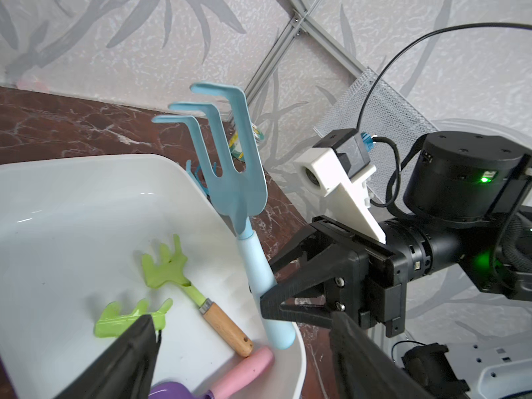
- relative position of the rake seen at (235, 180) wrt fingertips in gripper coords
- 0.006 m to the left; 0.024 m up; 0.092 m forward.
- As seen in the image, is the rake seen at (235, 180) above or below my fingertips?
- Above.
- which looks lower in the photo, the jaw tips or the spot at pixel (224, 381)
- The spot at pixel (224, 381).
